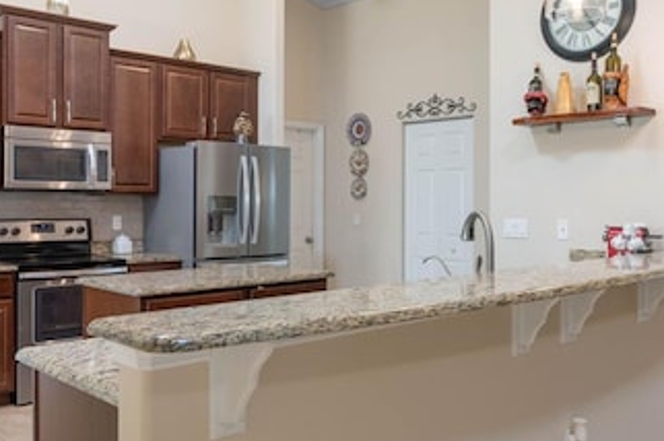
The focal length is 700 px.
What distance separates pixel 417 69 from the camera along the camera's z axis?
6.09m

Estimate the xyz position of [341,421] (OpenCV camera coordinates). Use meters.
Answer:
(0.02, 0.47, 1.66)

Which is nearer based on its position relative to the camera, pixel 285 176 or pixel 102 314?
pixel 102 314

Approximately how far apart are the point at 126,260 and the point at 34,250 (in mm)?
668

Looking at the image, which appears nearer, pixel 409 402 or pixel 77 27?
pixel 409 402

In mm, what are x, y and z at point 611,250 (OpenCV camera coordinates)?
(1285, 135, 3357)

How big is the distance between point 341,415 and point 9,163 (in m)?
3.51

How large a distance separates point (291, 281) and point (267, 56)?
8.99ft

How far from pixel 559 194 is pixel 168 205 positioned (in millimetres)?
2728

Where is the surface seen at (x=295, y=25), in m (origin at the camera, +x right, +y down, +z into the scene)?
(-0.35, -1.84, 6.58)

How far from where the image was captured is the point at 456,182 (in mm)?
5850

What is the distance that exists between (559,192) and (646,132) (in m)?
0.53

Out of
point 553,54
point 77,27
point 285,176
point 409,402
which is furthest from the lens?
point 285,176

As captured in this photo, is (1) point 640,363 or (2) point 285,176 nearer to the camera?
(1) point 640,363

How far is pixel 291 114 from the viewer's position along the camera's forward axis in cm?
657

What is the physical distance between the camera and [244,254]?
5.18m

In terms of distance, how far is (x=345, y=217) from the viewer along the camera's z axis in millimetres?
6664

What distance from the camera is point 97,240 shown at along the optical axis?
5209 mm

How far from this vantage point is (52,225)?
16.0 feet

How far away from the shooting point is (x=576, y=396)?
2479 mm

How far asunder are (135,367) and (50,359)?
0.57 m

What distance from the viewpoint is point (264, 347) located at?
1.37 m

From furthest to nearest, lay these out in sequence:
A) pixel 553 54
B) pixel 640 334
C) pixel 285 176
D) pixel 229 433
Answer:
1. pixel 285 176
2. pixel 553 54
3. pixel 640 334
4. pixel 229 433
